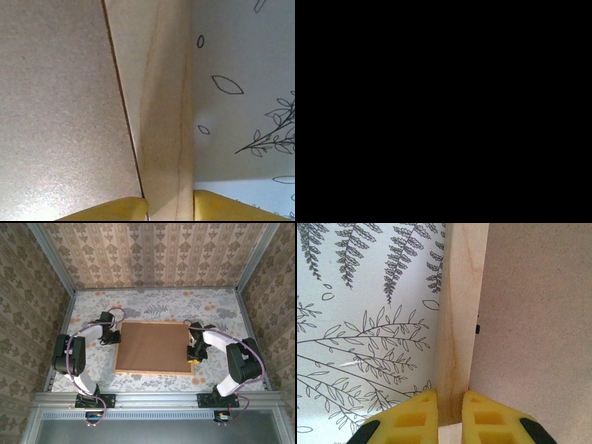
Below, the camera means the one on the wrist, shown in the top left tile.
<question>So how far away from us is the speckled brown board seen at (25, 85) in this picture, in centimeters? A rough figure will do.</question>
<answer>about 8 centimeters</answer>
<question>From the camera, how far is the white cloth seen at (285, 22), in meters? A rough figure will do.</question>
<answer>about 0.06 meters</answer>
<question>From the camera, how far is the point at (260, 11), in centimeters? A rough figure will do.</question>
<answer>about 6 centimeters</answer>
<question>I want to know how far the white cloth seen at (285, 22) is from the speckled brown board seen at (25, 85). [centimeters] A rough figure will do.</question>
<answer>about 7 centimeters</answer>
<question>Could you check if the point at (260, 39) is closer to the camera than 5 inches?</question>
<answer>yes</answer>
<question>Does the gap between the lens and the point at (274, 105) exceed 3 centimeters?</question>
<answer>yes</answer>
